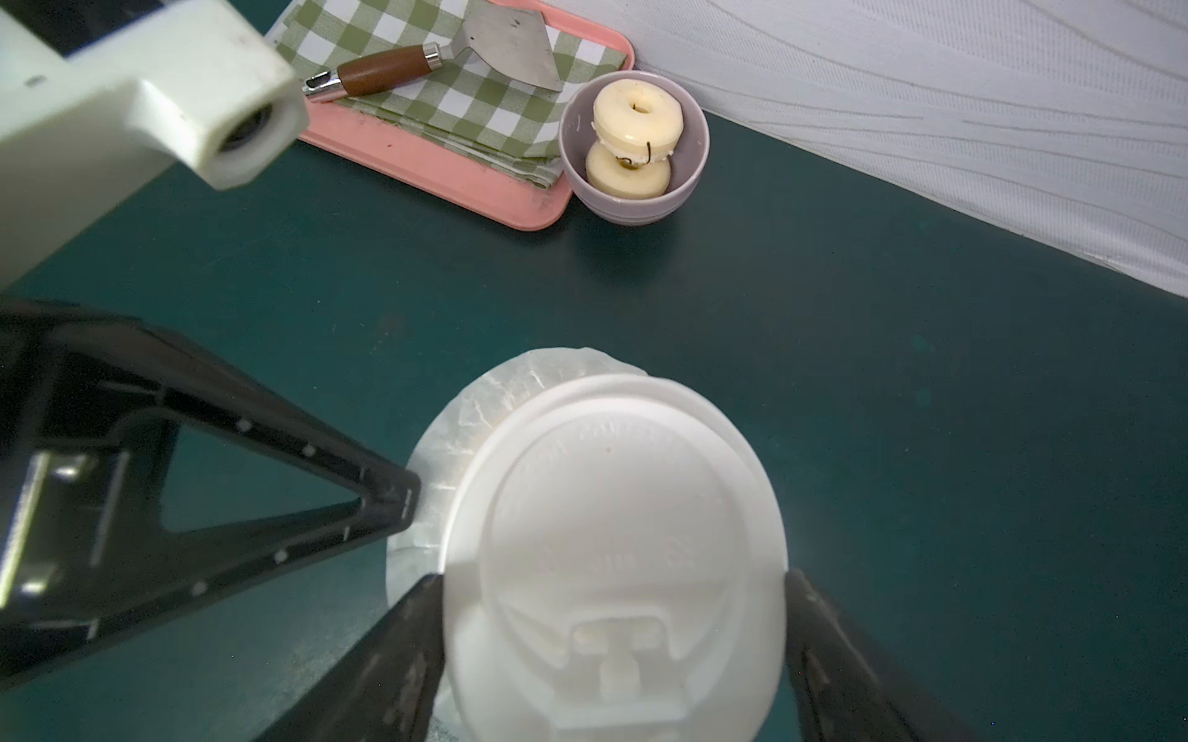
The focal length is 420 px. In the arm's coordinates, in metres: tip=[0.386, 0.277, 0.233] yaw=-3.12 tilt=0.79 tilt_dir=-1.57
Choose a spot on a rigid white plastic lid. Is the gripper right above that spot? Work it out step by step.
Rigid white plastic lid: pixel (610, 514)
Spot straight below the gripper: (600, 603)
Offset right in the picture ≈ 0.002 m
Offset up in the picture ≈ 0.018 m
Picture right, in the arm's axes = (cos(yaw), sin(yaw)) = (cos(-3.12), sin(-3.12)) = (-1.000, -0.022)
Picture up, in the arm's axes = (-sin(yaw), cos(yaw)) = (0.022, -1.000)
Move = offset right · picture right + offset up · picture up = 0.002 · (-1.000, -0.022) + 0.018 · (0.022, -1.000) = (-0.002, -0.018) m
Goal = tip + move = (0.386, 0.277) + (-0.002, -0.018) = (0.384, 0.259) m
Length of the move = √((-0.002)² + (-0.018)²) = 0.018 m
Lined up (within 0.02 m)? 0.018 < 0.02, so yes
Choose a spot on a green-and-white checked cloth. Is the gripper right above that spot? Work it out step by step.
Green-and-white checked cloth: pixel (463, 102)
Spot straight below the gripper: (600, 603)
Offset right in the picture ≈ -0.130 m
Offset up in the picture ≈ 0.372 m
Picture right, in the arm's axes = (cos(yaw), sin(yaw)) = (cos(-3.12), sin(-3.12)) = (-1.000, -0.022)
Picture up, in the arm's axes = (-sin(yaw), cos(yaw)) = (0.022, -1.000)
Move = offset right · picture right + offset up · picture up = -0.130 · (-1.000, -0.022) + 0.372 · (0.022, -1.000) = (0.138, -0.369) m
Goal = tip + move = (0.386, 0.277) + (0.138, -0.369) = (0.524, -0.092) m
Length of the move = √(0.138² + (-0.369)²) = 0.394 m
Lined up (within 0.02 m)? 0.394 ≥ 0.02, so no
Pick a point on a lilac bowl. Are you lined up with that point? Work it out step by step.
Lilac bowl: pixel (643, 209)
Spot straight below the gripper: (600, 603)
Offset right in the picture ≈ 0.036 m
Offset up in the picture ≈ 0.229 m
Picture right, in the arm's axes = (cos(yaw), sin(yaw)) = (cos(-3.12), sin(-3.12)) = (-1.000, -0.022)
Picture up, in the arm's axes = (-sin(yaw), cos(yaw)) = (0.022, -1.000)
Move = offset right · picture right + offset up · picture up = 0.036 · (-1.000, -0.022) + 0.229 · (0.022, -1.000) = (-0.031, -0.230) m
Goal = tip + move = (0.386, 0.277) + (-0.031, -0.230) = (0.355, 0.047) m
Length of the move = √((-0.031)² + (-0.230)²) = 0.232 m
Lined up (within 0.02 m)? 0.232 ≥ 0.02, so no
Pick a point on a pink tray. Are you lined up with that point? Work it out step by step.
Pink tray: pixel (450, 187)
Spot straight below the gripper: (600, 603)
Offset right in the picture ≈ -0.134 m
Offset up in the picture ≈ 0.283 m
Picture right, in the arm's axes = (cos(yaw), sin(yaw)) = (cos(-3.12), sin(-3.12)) = (-1.000, -0.022)
Picture up, in the arm's axes = (-sin(yaw), cos(yaw)) = (0.022, -1.000)
Move = offset right · picture right + offset up · picture up = -0.134 · (-1.000, -0.022) + 0.283 · (0.022, -1.000) = (0.140, -0.280) m
Goal = tip + move = (0.386, 0.277) + (0.140, -0.280) = (0.526, -0.003) m
Length of the move = √(0.140² + (-0.280)²) = 0.313 m
Lined up (within 0.02 m)? 0.313 ≥ 0.02, so no
